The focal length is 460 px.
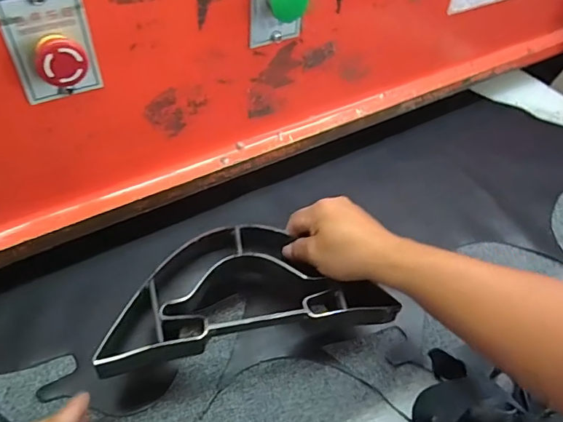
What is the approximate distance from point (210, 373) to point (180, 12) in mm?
332

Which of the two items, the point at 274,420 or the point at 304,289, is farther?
the point at 304,289

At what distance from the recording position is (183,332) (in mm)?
401

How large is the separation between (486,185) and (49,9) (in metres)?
0.568

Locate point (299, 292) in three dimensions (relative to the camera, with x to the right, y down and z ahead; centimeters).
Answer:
(2.0, 8.8, 49.8)

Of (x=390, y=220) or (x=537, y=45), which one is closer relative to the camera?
(x=390, y=220)

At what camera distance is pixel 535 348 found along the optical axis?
1.090 feet

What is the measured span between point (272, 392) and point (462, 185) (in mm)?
402

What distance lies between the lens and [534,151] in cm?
70.6

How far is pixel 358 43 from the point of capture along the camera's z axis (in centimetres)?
55.2

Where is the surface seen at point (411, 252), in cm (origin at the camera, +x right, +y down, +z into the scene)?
(10.9, 3.5, 38.8)

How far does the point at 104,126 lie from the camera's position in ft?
1.555

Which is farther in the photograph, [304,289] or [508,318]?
[304,289]

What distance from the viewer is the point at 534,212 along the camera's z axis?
620mm

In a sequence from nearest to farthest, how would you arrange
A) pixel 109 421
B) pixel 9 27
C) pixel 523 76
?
pixel 9 27, pixel 109 421, pixel 523 76

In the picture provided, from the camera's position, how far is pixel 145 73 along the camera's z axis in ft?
1.407

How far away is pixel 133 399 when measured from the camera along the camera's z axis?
0.422 meters

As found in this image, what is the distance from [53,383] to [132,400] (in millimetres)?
76

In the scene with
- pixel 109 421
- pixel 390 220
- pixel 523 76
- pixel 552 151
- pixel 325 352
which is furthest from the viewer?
pixel 523 76

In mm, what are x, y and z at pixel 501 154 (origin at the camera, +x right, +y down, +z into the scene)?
(330, -85, 697)

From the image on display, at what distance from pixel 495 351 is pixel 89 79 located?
0.397 m

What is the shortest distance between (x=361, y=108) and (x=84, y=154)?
353 mm

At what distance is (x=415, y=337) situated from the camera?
1.591ft
